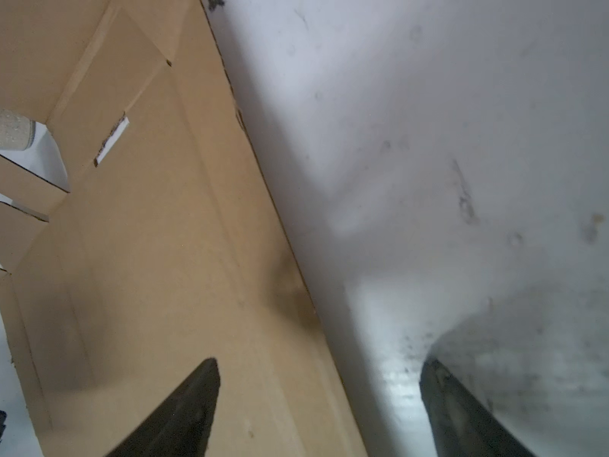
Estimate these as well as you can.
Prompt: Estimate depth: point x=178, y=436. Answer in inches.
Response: Its depth is about 2.9 inches.

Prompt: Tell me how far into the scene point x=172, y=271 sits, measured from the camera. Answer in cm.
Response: 16.9 centimeters, roughly.

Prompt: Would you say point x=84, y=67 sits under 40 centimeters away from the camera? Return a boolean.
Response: true

